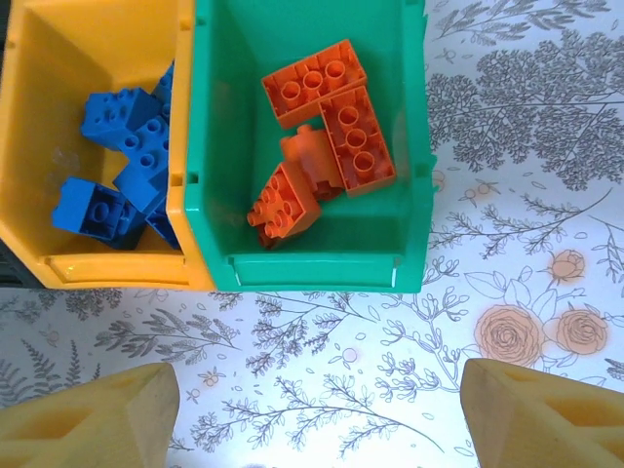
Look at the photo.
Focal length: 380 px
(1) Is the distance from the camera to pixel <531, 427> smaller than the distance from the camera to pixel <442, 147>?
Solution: yes
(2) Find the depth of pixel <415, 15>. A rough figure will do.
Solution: 19 centimeters
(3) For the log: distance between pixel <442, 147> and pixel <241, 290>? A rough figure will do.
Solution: 16 centimeters
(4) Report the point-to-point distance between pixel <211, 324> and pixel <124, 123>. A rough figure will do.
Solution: 14 centimeters
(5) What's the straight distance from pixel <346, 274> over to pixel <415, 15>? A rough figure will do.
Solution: 14 centimeters
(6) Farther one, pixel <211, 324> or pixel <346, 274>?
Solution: pixel <211, 324>
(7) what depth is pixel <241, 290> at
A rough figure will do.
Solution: 23 centimeters
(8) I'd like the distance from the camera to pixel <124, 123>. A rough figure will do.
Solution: 24 centimeters
